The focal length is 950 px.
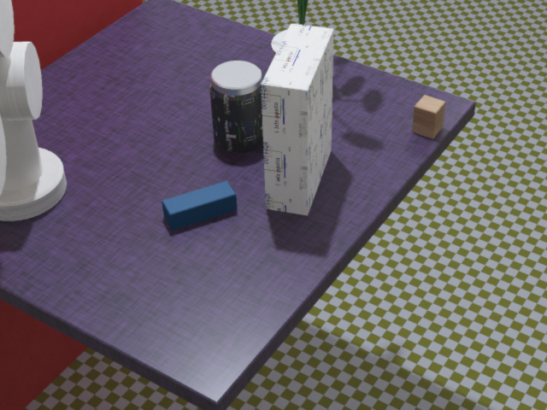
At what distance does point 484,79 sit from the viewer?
2.89 metres

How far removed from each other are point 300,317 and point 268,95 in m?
0.29

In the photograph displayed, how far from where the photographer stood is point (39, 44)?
1.66 meters

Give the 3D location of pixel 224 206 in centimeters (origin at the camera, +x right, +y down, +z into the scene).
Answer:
(-6.8, 0.2, 132.0)

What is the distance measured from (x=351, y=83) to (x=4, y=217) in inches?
23.60

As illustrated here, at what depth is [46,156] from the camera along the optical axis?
1.38 meters

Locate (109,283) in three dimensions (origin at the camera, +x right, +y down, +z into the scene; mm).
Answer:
(-212, 101, 1235)

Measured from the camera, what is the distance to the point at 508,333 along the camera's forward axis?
2.13 m

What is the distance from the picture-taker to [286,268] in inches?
49.09

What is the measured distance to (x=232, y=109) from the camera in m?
1.38

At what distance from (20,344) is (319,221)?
871 millimetres

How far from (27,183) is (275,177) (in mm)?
346

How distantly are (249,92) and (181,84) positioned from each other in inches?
9.63

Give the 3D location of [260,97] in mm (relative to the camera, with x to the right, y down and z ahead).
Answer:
(-19, -157, 1385)

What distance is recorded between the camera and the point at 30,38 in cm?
163.5

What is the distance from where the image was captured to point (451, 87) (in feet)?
9.40

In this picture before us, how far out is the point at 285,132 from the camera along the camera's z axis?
123.7 cm
